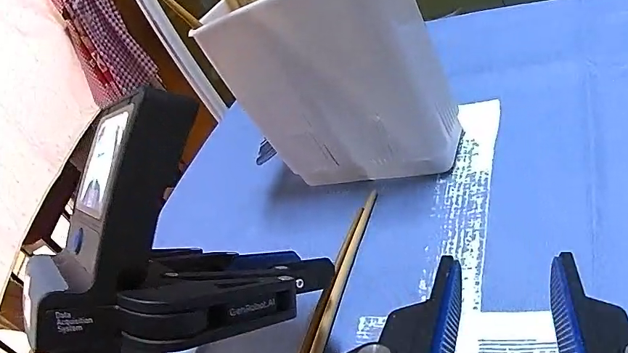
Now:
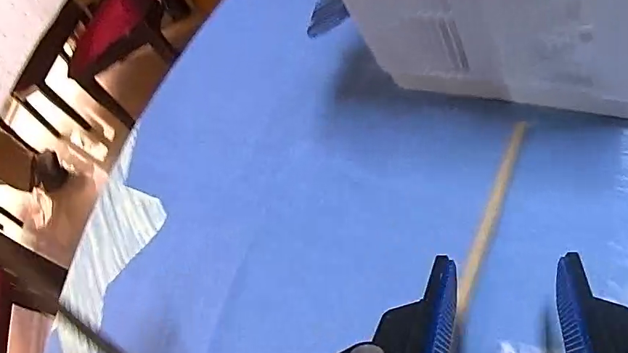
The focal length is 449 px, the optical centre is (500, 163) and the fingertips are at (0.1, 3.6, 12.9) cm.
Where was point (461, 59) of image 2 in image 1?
[331, 157]
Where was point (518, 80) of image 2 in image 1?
[366, 164]
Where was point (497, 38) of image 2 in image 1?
[342, 139]
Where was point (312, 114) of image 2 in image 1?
[259, 211]
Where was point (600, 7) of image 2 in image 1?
[379, 107]
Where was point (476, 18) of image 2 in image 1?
[328, 130]
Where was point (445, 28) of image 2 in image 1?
[315, 139]
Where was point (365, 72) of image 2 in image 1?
[290, 179]
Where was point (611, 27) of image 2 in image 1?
[391, 116]
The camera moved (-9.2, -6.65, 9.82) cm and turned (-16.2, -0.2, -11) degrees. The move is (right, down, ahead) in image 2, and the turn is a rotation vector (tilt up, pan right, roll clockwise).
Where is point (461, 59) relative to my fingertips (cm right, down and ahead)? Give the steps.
Match in image 1: (331, 157)
Lens distortion: too large to triangulate
Depth by eye ~ 19.3 cm
Right of the camera = (x - centre x) * depth / focal length = (461 - 500) * 19.3 / 449 = -1.7 cm
Down from the camera = (y - centre y) * depth / focal length = (59 - 163) * 19.3 / 449 = -4.5 cm
From the fingertips = (right, down, depth) - fingertips = (-1.7, -4.5, 19.3) - (0.1, 3.6, 12.9) = (-1.8, -8.1, 6.4) cm
Between the fingers? no
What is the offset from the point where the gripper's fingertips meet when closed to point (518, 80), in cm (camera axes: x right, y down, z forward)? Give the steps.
Match in image 1: (366, 164)
Lens distortion: small
With the camera's turn undone = (366, 164) rotated by (16.2, 0.2, 11) degrees = (376, 7)
Shift in x = 376 - 518 = -142 px
Pixels from centre = 376 - 500 = -124 px
Depth = (focal length * move right - pixels from centre * move ahead) / shift = (449 * (-9.2) - (-124) * 9.82) / (-142) = (-4130.8 - (-1217.68)) / (-142) = -2913.12 / (-142) = 20.5 cm
Right of the camera = (x - centre x) * depth / focal length = (518 - 500) * 20.5 / 449 = 0.8 cm
Down from the camera = (y - centre y) * depth / focal length = (80 - 163) * 20.5 / 449 = -3.8 cm
From the fingertips = (right, down, depth) - fingertips = (0.8, -3.8, 20.5) - (0.1, 3.6, 12.9) = (0.7, -7.4, 7.6) cm
Between the fingers? no
